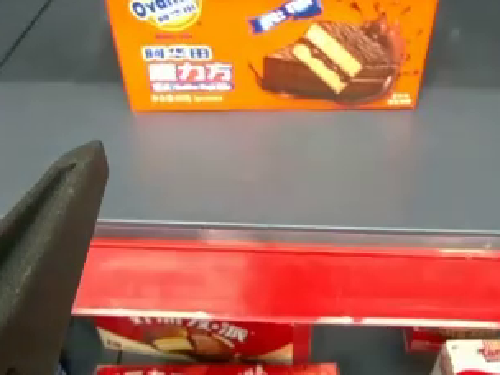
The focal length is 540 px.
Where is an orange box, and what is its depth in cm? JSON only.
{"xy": [272, 13], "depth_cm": 28.9}
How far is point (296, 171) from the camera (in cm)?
29.2
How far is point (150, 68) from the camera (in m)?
0.310
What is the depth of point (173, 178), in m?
0.288
